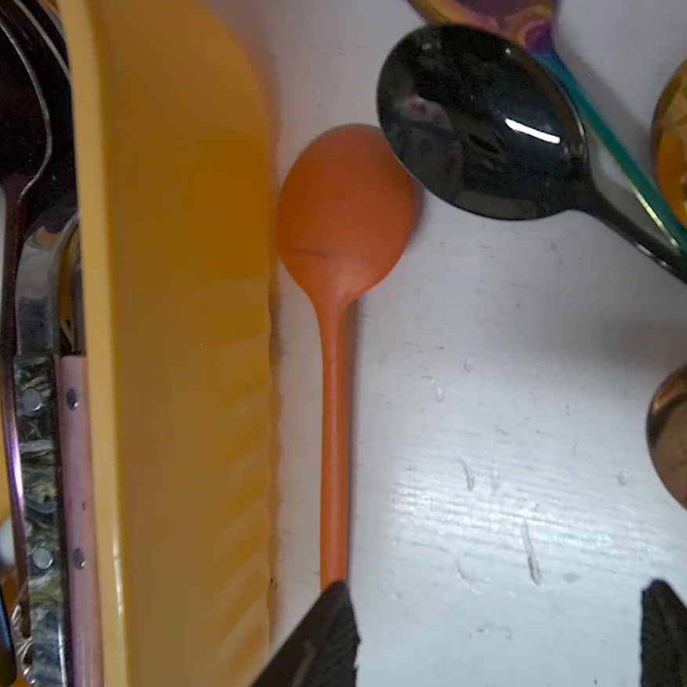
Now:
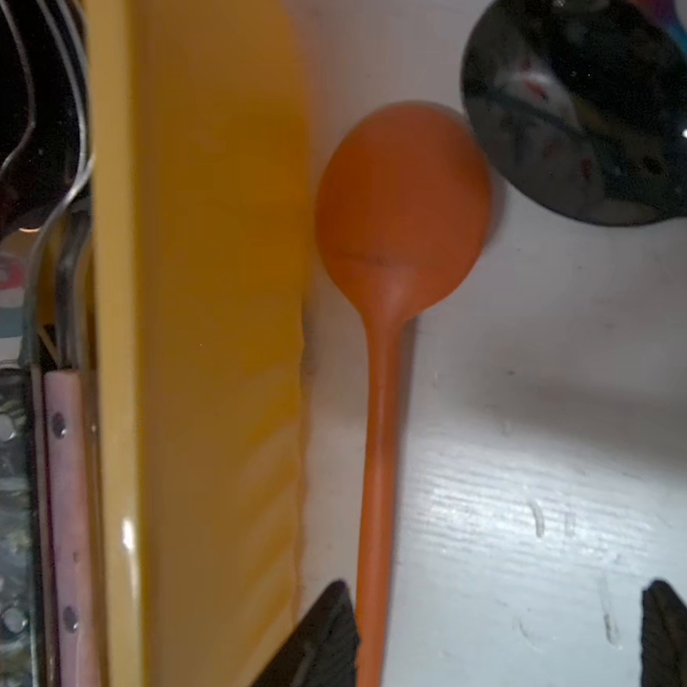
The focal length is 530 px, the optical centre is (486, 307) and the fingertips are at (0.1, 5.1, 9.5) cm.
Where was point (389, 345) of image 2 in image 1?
[337, 325]
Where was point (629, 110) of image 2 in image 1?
[503, 124]
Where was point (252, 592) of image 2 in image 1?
[222, 527]
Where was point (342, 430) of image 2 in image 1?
[306, 403]
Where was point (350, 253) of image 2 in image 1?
[301, 249]
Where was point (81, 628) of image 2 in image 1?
[87, 566]
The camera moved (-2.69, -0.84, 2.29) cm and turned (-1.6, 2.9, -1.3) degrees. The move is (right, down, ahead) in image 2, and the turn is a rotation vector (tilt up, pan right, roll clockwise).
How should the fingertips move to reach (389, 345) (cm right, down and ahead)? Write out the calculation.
In image 1: (337, 325)
Lens distortion: small
Corrected for the turn = (337, 325) rotated by (1.6, -2.9, 1.3) degrees = (307, 307)
Shift in x = 307 - 389 = -82 px
Pixels from centre = 307 - 486 = -179 px
Depth = (focal length × move right - pixels from centre × move ahead) / shift = (530 × (-2.69) - (-179) × 2.29) / (-82) = (-1425.7 - (-409.91)) / (-82) = -1015.79 / (-82) = 12.4 cm
Right of the camera = (x - centre x) × depth / focal length = (389 - 486) × 12.4 / 530 = -2.3 cm
Down from the camera = (y - centre y) × depth / focal length = (345 - 307) × 12.4 / 530 = 0.9 cm
Offset = (right, down, depth) - fingertips = (-2.3, 0.9, 12.4) - (0.1, 5.1, 9.5) = (-2.4, -4.2, 2.9) cm
Would the fingertips close on that exact spot? no
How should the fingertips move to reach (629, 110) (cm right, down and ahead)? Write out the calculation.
In image 1: (503, 124)
Lens distortion: small
Corrected for the turn = (503, 124) rotated by (1.6, -2.9, 1.3) degrees = (481, 108)
Shift in x = 481 - 629 = -148 px
Pixels from centre = 481 - 486 = -5 px
Depth = (focal length × move right - pixels from centre × move ahead) / shift = (530 × (-2.69) - (-5) × 2.29) / (-148) = (-1425.7 - (-11.45)) / (-148) = -1414.25 / (-148) = 9.6 cm
Right of the camera ≈ 2.6 cm
Down from the camera ≈ -3.3 cm
Offset = (right, down, depth) - fingertips = (2.6, -3.3, 9.6) - (0.1, 5.1, 9.5) = (2.5, -8.4, 0.1) cm
Would the fingertips close on that exact spot? no
